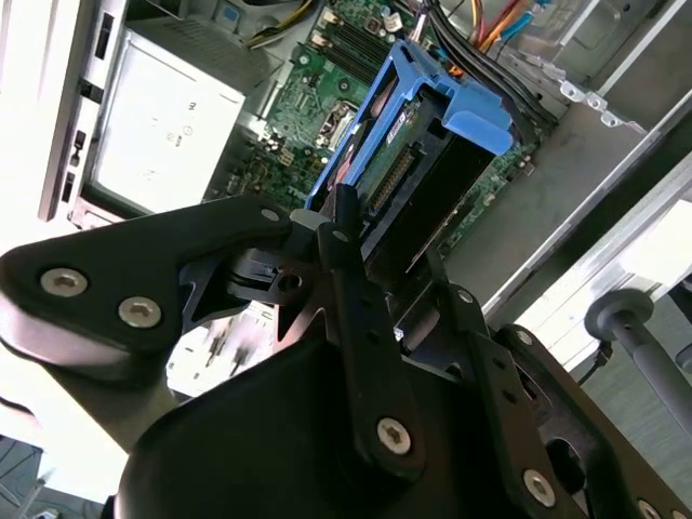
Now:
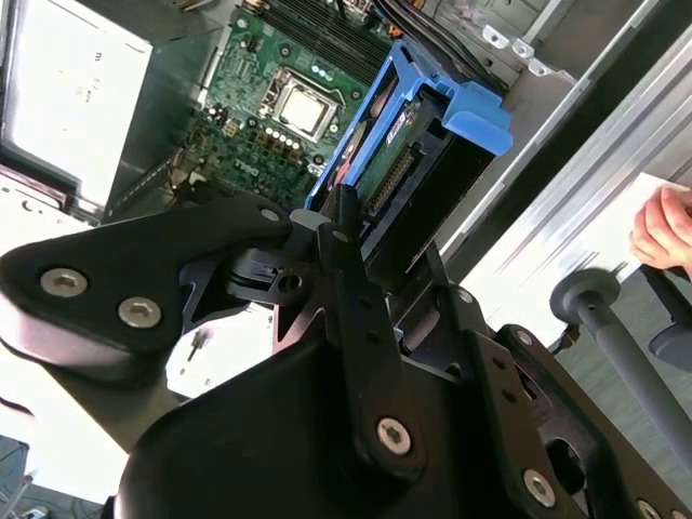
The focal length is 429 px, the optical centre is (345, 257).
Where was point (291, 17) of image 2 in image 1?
[352, 55]
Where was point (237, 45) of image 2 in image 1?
[298, 80]
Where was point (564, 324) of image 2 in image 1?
[597, 341]
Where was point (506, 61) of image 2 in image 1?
[554, 94]
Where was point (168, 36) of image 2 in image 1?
[252, 82]
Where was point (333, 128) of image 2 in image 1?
hidden
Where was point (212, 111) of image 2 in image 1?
[270, 142]
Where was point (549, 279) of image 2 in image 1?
[585, 300]
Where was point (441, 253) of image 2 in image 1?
[505, 286]
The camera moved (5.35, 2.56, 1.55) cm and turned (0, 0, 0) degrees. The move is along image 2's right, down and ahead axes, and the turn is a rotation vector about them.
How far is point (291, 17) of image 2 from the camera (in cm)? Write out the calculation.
In image 1: (352, 55)
Lens distortion: small
Without the rotation = (352, 55) rotated by (0, 0, 0) degrees = (352, 55)
Disparity in x = 352 - 291 = 61 px
Pixels from centre = 352 - 345 = 7 px
Depth = (focal length · move right - pixels from centre · move ahead) / disparity = (429 · 5.35 - 7 · 1.55) / 61 = (2295.15 - 10.85) / 61 = 2284.3 / 61 = 37.4 cm
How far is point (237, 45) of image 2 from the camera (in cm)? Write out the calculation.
In image 1: (298, 80)
Lens distortion: small
Without the rotation = (298, 80) rotated by (0, 0, 0) degrees = (298, 80)
Disparity in x = 298 - 237 = 61 px
Pixels from centre = 298 - 345 = -47 px
Depth = (focal length · move right - pixels from centre · move ahead) / disparity = (429 · 5.35 - (-47) · 1.55) / 61 = (2295.15 - (-72.85)) / 61 = 2368 / 61 = 38.8 cm
